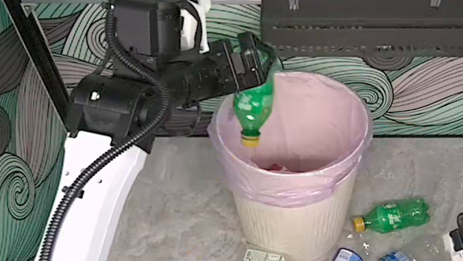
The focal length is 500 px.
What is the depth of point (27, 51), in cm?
104.6
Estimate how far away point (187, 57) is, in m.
0.587
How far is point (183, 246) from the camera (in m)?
1.038
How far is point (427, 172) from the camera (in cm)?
117.9
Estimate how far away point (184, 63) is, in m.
0.574
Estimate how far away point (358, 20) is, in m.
0.975
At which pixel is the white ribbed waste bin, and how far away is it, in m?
(307, 231), 0.912 m
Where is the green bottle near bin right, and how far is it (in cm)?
(411, 213), 102.7 cm
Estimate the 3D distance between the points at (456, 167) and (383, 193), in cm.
19.9
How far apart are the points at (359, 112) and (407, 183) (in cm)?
32.5
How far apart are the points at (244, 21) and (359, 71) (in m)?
0.282
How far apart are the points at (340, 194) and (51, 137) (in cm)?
72.4
